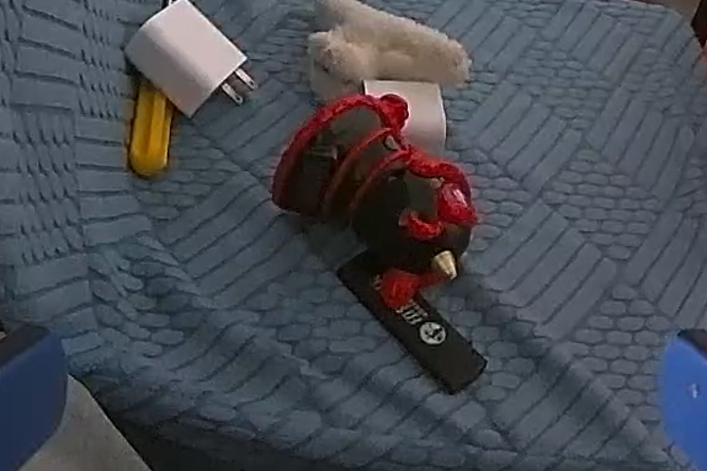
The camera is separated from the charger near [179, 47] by 46.5 cm.
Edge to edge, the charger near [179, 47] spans 5.1 cm.
